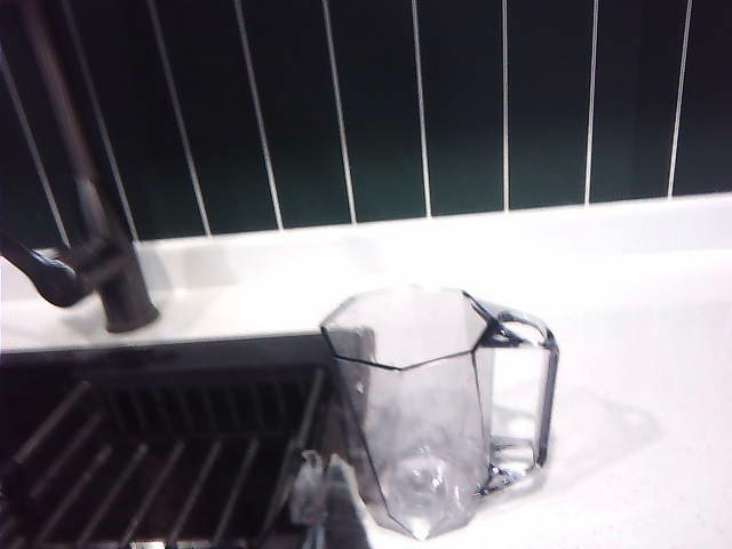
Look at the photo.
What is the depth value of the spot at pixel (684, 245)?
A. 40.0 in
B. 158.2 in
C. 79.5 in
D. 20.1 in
D
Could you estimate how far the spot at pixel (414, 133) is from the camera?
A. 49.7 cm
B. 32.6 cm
A
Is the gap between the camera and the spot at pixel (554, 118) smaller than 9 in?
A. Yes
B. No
B
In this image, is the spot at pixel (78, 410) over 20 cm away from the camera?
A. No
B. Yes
B
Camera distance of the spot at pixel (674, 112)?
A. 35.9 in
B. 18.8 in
B
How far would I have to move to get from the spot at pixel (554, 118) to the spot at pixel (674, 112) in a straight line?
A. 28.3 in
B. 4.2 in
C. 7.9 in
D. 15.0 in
B
